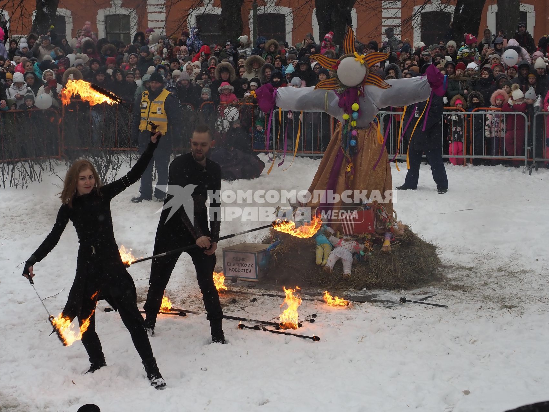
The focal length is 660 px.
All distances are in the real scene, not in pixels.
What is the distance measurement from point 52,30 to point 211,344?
15.5 meters

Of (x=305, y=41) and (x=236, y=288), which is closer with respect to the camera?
(x=236, y=288)

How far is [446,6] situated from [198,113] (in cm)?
951

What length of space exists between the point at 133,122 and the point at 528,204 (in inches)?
245

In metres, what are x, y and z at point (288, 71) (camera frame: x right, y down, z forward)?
(0.29, -2.67, 13.14)

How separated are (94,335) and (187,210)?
1277 mm

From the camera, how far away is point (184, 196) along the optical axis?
224 inches

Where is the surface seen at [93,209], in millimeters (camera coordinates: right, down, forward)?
(-1377, 26, 5030)

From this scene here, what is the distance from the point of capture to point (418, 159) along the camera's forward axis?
10675 mm

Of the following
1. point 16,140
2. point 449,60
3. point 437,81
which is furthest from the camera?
point 449,60

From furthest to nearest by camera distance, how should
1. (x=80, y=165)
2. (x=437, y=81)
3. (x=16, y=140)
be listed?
(x=16, y=140)
(x=437, y=81)
(x=80, y=165)

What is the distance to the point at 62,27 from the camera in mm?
25162

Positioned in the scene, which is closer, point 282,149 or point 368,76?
point 368,76

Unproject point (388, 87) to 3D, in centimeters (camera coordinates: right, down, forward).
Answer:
(126, -131, 729)

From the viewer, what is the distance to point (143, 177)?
1017cm

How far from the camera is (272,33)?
80.3 feet

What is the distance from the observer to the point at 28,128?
11073mm

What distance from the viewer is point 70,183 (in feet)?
16.3

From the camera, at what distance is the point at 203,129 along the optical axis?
5.75 m

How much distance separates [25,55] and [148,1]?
31.5 feet

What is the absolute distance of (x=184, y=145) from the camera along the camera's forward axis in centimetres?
1126

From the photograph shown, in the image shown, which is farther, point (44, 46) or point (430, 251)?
point (44, 46)

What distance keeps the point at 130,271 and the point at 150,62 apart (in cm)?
795
